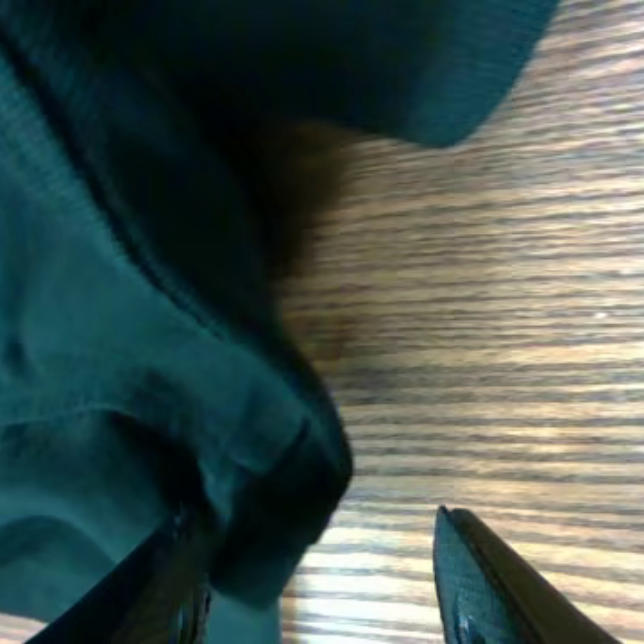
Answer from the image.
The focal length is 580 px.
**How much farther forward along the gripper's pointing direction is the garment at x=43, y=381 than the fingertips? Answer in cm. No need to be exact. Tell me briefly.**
5 centimetres.

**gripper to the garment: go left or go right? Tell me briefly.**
Pretty sure it's left.

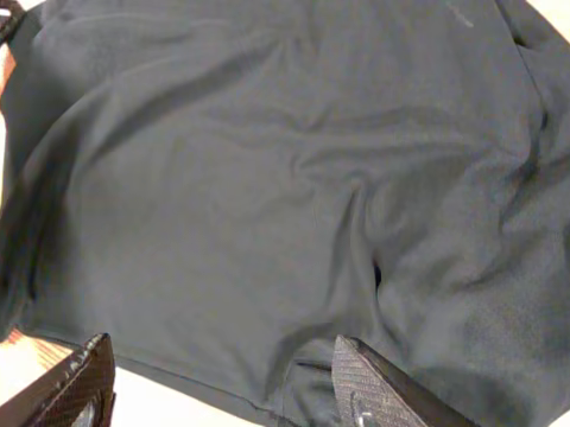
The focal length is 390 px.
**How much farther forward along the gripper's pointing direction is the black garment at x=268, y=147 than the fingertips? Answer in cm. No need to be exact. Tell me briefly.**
24 centimetres.

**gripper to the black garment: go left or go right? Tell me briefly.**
Pretty sure it's right.

